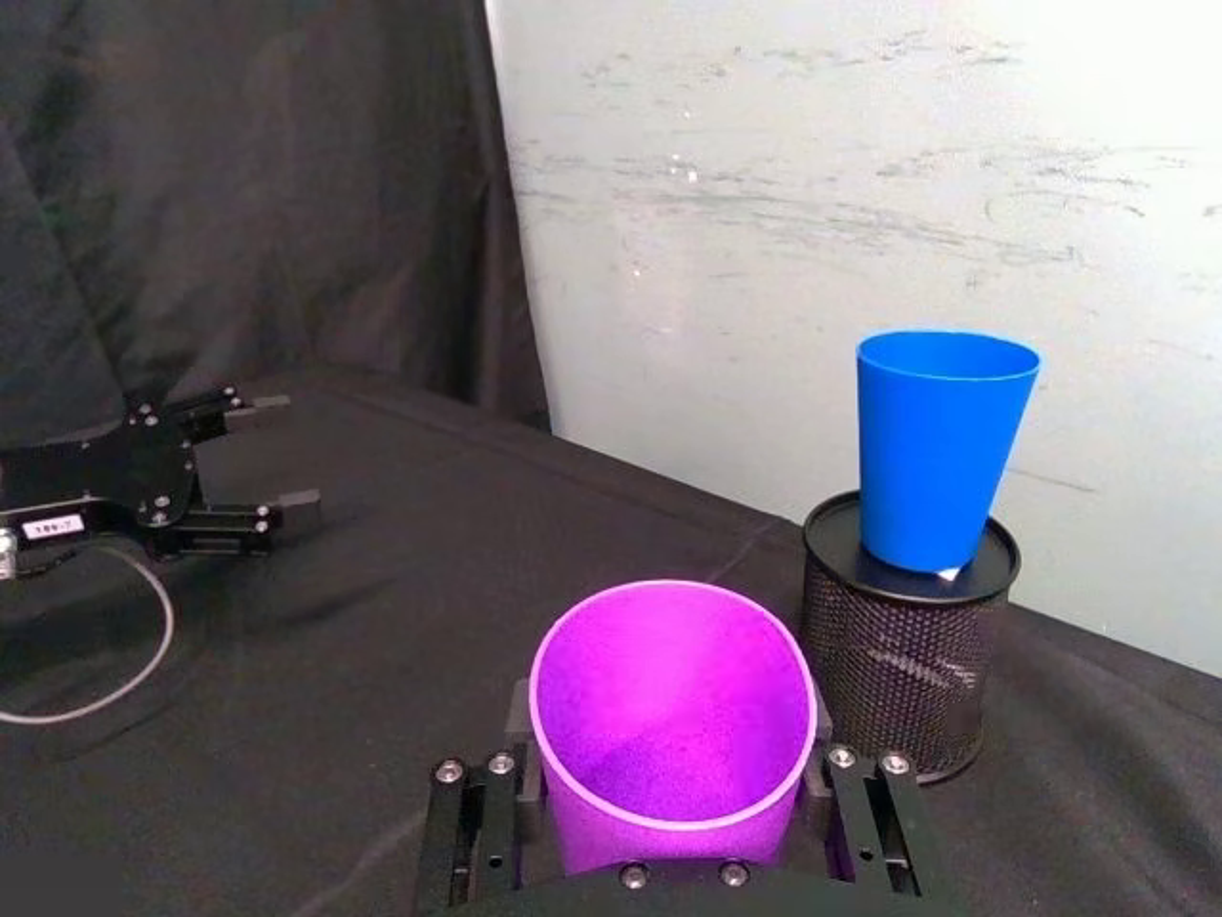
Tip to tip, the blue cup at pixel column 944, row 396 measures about 0.095 metres.
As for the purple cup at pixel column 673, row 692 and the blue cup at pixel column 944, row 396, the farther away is the blue cup.
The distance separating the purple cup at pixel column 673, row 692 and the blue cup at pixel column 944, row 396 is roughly 0.148 metres.
